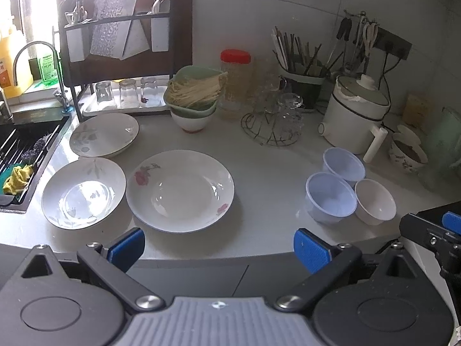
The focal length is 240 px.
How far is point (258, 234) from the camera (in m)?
0.424
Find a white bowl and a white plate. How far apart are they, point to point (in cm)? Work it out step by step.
White bowl: at (376, 202), depth ≈ 49.1 cm
White plate: at (178, 191), depth ≈ 47.2 cm
Gap across the image ≈ 45.9 cm
Depth gap = 49.1 − 47.2 = 1.9 cm
Straight-line distance = √(gap across the image² + depth gap²) = √(45.9² + 1.9²) = 45.9 cm
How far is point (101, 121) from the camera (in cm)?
58.3
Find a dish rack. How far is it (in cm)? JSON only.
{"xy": [96, 68], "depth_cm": 55.7}
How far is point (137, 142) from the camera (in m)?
0.571
